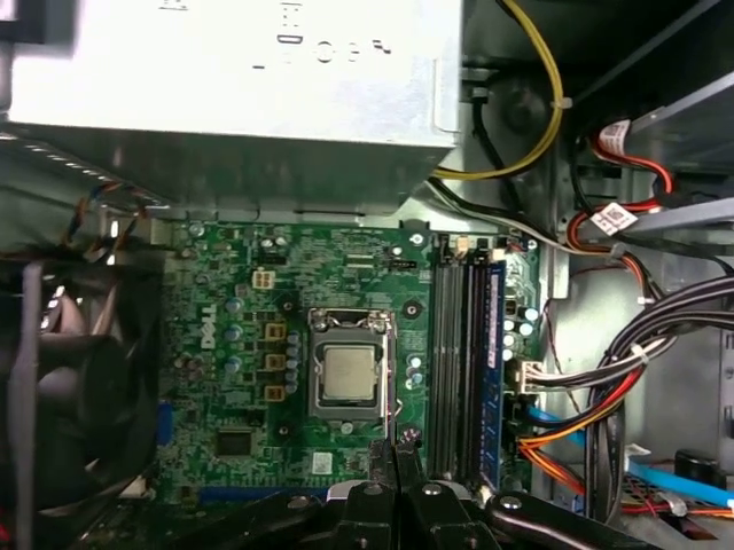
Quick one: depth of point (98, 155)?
0.160 meters
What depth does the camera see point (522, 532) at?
0.098 meters
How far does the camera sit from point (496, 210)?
0.282 meters
